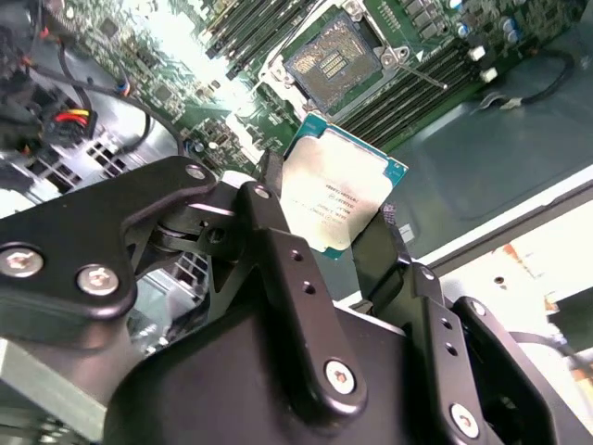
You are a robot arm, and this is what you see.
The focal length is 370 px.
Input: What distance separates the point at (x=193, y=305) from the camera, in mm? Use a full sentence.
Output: The camera sees the point at (x=193, y=305) at a depth of 334 millimeters.
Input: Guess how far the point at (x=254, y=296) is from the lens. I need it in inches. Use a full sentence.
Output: The z-distance from the camera to the point at (x=254, y=296) is 4 inches.
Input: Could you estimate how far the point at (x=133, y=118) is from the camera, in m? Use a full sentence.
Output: The point at (x=133, y=118) appears at a camera distance of 0.33 meters.
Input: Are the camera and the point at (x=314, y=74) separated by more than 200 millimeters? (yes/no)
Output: yes
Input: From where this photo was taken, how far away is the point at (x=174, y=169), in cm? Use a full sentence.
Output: The z-distance from the camera to the point at (x=174, y=169) is 10 centimeters.
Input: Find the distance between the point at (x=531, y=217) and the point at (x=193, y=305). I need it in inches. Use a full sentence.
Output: The Euclidean distance from the point at (x=531, y=217) to the point at (x=193, y=305) measures 11 inches.
